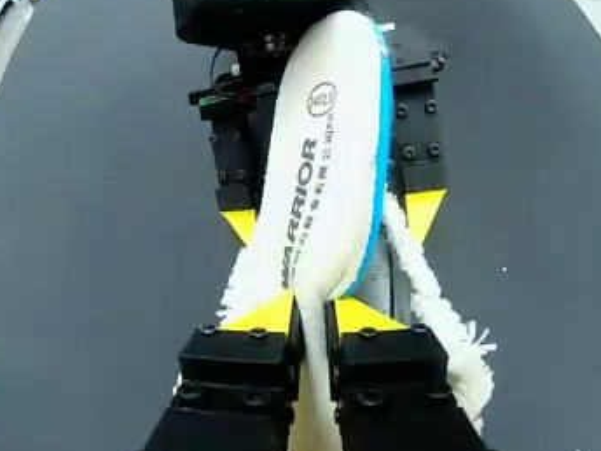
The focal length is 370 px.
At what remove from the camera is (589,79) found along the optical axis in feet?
0.66

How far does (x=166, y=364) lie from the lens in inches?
8.21

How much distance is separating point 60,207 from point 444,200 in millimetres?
291

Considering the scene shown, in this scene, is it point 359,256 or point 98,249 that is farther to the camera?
point 98,249

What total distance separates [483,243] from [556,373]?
92mm

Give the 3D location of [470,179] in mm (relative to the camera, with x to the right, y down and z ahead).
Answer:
(101, -25, 203)

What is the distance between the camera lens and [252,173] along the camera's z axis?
7.63 inches

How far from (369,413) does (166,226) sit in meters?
0.20

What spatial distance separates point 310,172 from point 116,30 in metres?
0.35

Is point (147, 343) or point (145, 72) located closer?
point (147, 343)

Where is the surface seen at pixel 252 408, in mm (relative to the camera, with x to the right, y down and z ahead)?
(-10, 39, 72)

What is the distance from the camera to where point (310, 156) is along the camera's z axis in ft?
0.35

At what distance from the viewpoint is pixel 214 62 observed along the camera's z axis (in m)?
0.27

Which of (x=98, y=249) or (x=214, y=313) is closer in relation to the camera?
(x=214, y=313)

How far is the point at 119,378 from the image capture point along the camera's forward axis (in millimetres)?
211

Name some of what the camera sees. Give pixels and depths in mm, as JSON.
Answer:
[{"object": "insole", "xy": [322, 172], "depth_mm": 103}]

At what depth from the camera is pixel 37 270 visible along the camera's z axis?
0.822 ft

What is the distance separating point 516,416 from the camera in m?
0.16
